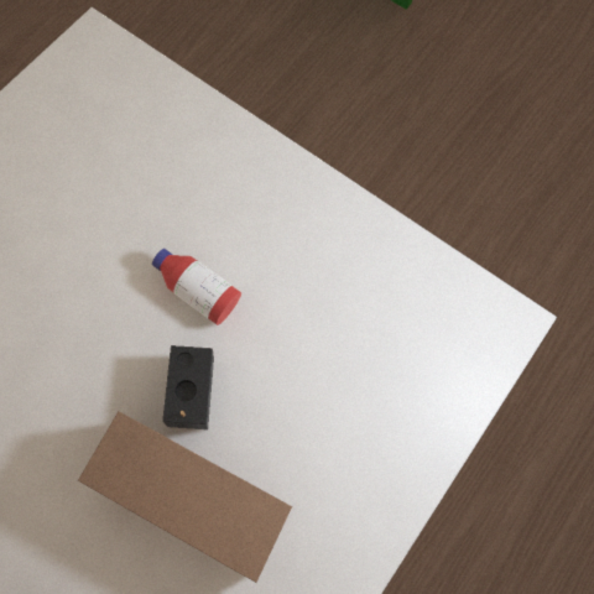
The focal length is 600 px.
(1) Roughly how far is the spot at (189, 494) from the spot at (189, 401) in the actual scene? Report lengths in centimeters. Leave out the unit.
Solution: 11.4
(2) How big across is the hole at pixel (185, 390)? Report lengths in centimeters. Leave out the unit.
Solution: 2.7
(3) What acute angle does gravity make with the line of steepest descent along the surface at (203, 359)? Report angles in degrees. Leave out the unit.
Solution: 90
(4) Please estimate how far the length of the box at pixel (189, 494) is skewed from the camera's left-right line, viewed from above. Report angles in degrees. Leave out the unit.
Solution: 26
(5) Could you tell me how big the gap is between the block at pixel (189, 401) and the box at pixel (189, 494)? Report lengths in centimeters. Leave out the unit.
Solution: 1.5
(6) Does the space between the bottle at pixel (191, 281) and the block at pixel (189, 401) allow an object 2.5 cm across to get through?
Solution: Yes.
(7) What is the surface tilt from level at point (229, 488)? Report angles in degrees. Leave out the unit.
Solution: 0
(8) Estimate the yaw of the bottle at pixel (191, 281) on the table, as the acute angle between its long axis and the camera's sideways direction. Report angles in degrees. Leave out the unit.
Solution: 36
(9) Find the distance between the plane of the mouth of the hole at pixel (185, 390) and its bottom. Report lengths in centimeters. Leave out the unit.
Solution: 1.5
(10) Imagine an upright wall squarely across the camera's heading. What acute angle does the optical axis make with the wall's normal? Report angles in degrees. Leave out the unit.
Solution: 70
